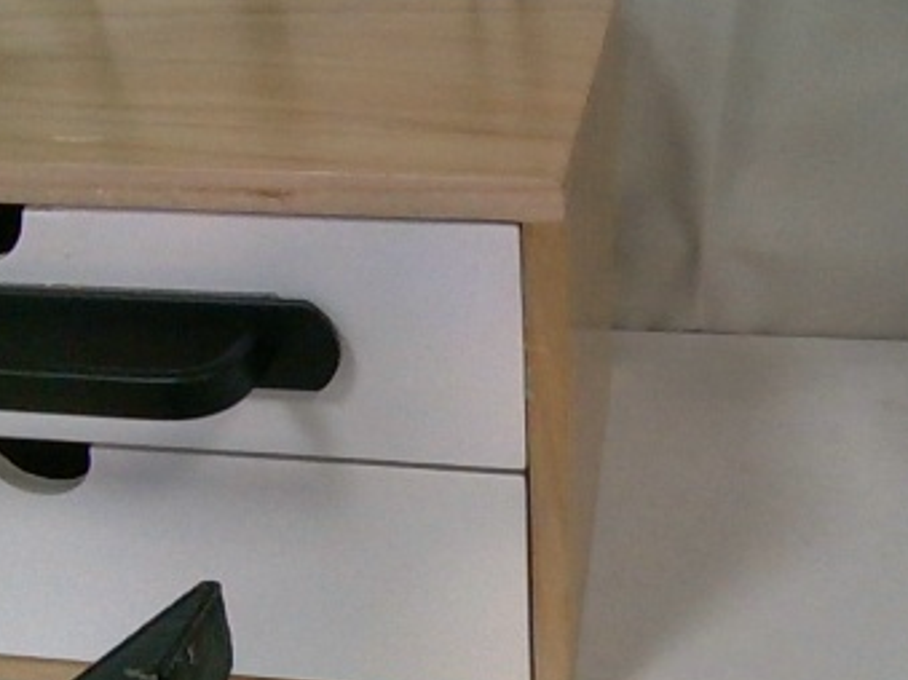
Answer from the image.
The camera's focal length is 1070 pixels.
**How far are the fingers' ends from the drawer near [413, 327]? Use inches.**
roughly 8.0in

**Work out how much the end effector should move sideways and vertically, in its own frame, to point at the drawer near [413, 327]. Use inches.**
left by 1.9in and down by 2.7in

